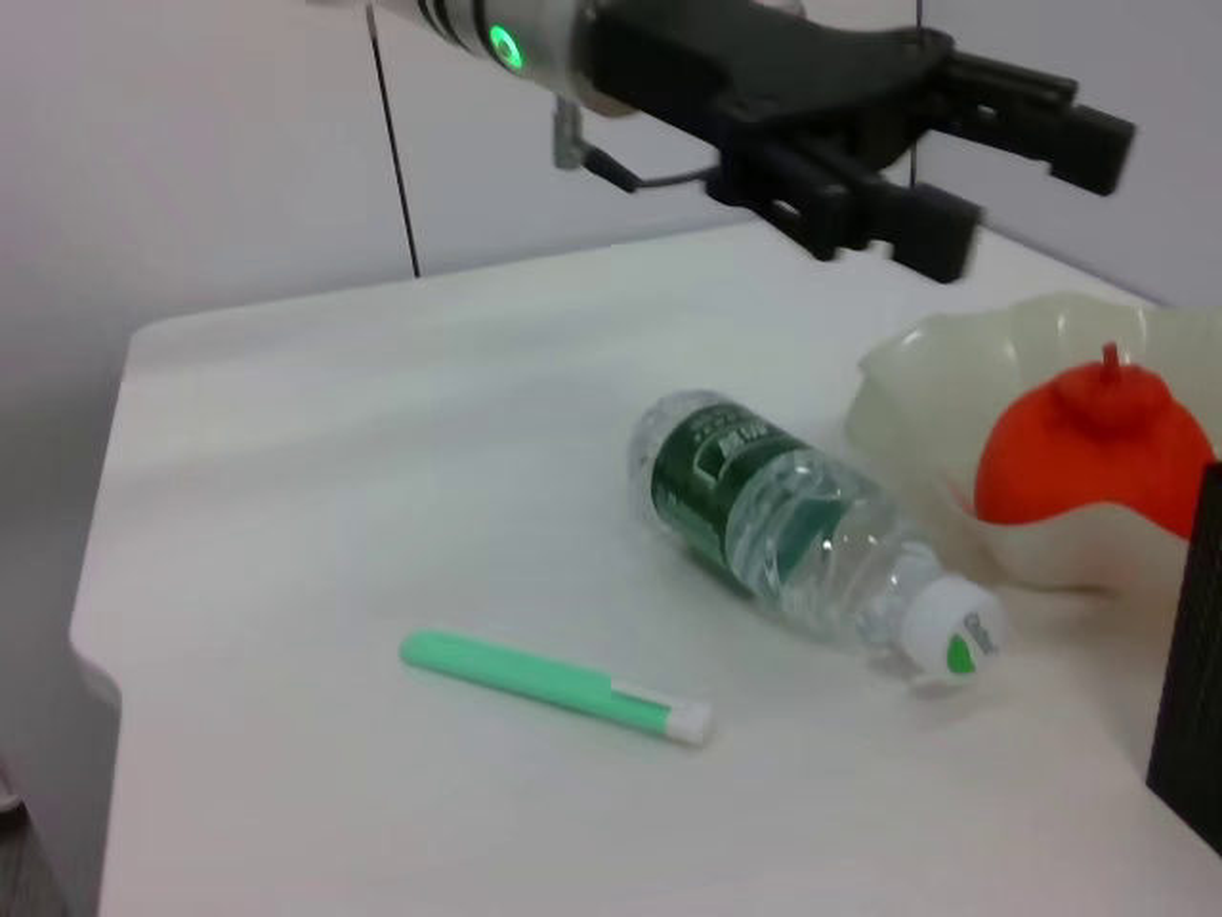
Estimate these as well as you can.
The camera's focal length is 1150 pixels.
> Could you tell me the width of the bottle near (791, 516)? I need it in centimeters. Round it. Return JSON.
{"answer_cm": 6}
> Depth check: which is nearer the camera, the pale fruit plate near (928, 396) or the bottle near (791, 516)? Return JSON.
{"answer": "bottle"}
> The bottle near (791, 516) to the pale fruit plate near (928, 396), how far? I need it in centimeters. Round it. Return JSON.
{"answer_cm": 14}
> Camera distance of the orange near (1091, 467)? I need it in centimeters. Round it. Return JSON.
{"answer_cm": 43}
